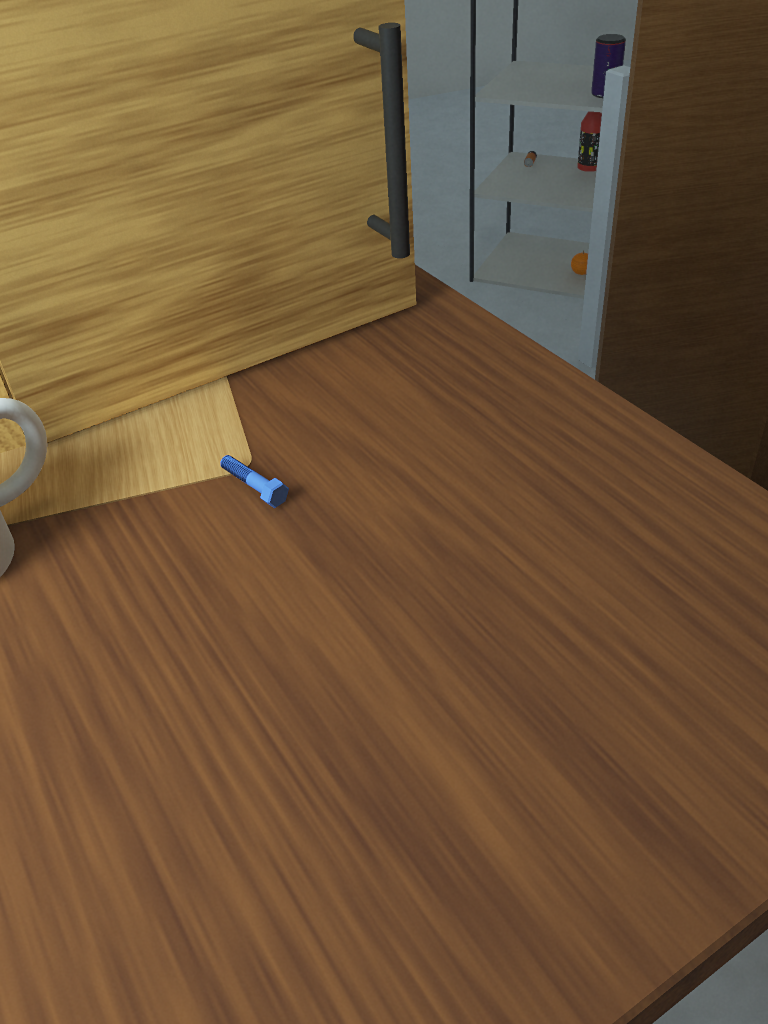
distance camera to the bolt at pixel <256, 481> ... 46 cm
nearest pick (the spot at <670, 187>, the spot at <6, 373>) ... the spot at <6, 373>
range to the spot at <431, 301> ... 61 cm
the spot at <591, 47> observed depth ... 379 cm
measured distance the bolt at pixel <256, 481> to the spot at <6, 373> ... 14 cm
